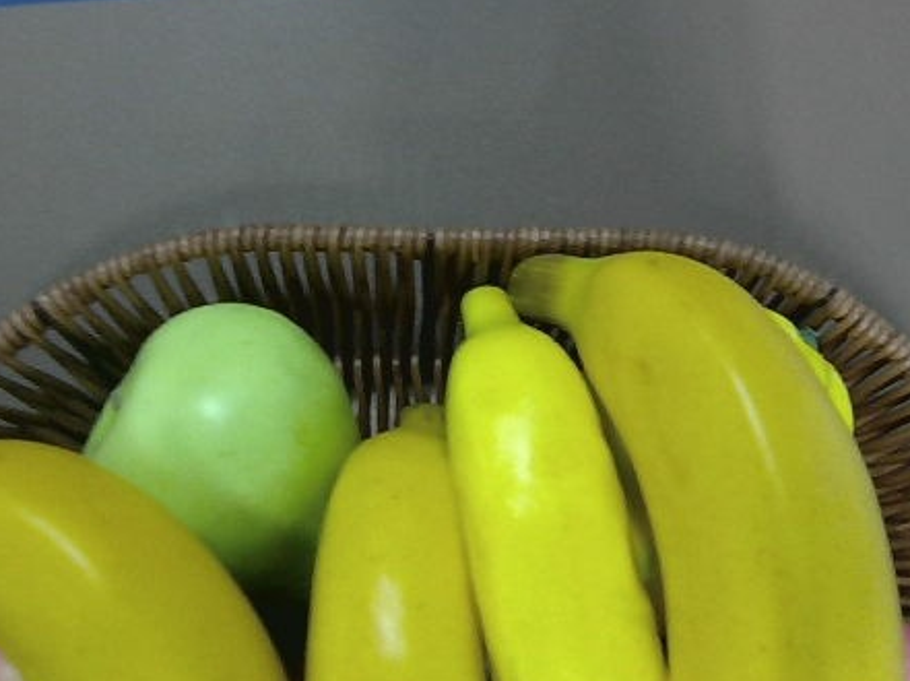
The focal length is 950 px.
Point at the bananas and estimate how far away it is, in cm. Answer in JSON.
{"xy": [545, 556], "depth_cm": 13.6}
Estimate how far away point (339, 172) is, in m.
0.281
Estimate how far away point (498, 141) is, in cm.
28.2
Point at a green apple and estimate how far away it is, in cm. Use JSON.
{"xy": [223, 422], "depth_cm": 19.3}
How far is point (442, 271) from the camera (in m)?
0.238
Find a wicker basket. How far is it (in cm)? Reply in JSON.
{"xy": [308, 258], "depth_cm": 24.2}
